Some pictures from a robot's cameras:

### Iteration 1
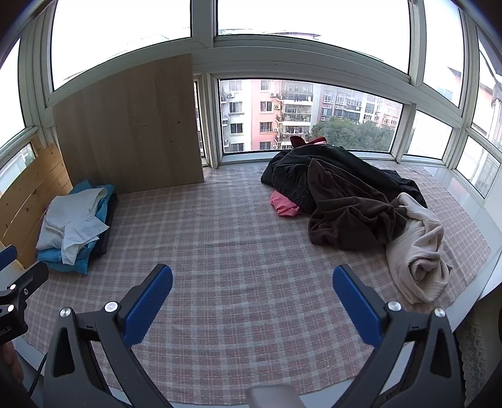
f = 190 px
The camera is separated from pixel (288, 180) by 51.3 centimeters.
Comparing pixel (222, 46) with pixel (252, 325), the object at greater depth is pixel (222, 46).

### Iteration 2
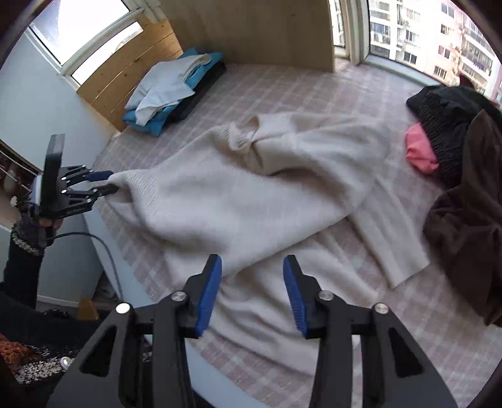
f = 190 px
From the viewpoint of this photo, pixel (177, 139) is 38.1 centimeters away.
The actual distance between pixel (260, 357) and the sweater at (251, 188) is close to 22.3 centimeters.
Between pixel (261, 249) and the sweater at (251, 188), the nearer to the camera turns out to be pixel (261, 249).

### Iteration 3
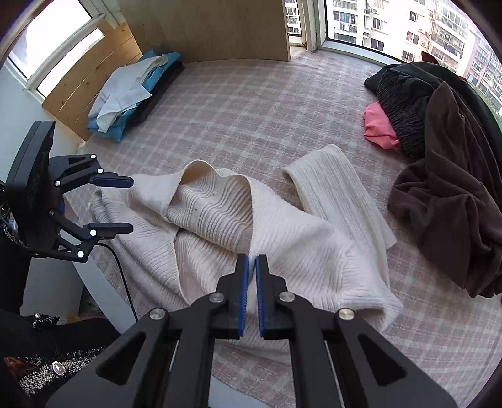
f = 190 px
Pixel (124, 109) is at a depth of 33.6 centimeters.

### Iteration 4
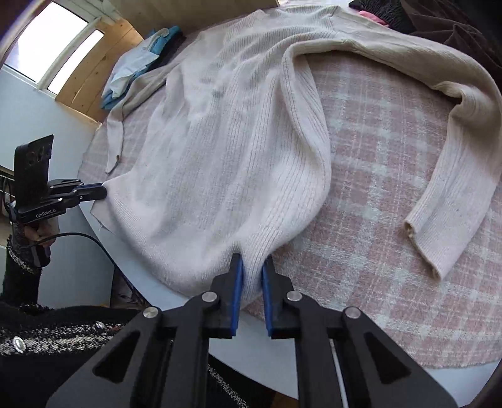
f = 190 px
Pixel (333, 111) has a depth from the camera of 16.9 centimeters.
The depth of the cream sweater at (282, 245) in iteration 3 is 15.2 centimeters.
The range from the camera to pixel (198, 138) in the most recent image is 21.5 centimeters.

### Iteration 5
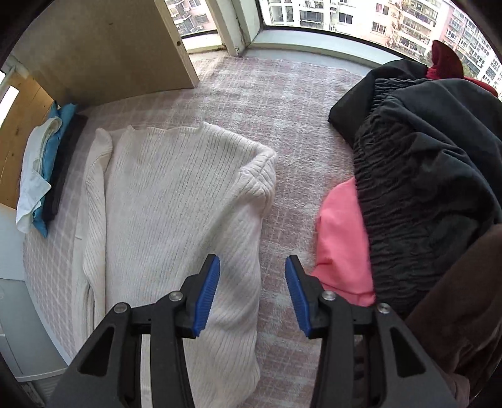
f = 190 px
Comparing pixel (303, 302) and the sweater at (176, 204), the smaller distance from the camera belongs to pixel (303, 302).
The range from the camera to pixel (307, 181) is 14.3 centimeters.
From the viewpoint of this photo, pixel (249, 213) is 14.2 centimeters away.
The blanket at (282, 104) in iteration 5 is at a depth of 16.1 centimeters.
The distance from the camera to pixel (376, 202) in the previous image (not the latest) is 13.7 centimeters.
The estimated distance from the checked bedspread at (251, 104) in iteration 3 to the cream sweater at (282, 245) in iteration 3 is 27.6 centimeters.
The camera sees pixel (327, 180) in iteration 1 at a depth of 43.8 centimeters.
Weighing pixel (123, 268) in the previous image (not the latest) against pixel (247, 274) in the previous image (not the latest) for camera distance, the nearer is pixel (247, 274) in the previous image (not the latest).
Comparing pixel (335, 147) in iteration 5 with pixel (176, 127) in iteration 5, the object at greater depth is pixel (176, 127) in iteration 5.
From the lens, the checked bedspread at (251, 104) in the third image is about 31.5 centimeters away.
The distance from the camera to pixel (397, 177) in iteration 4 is 13.1 centimeters.
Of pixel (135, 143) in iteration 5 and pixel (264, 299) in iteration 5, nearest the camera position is pixel (264, 299) in iteration 5.
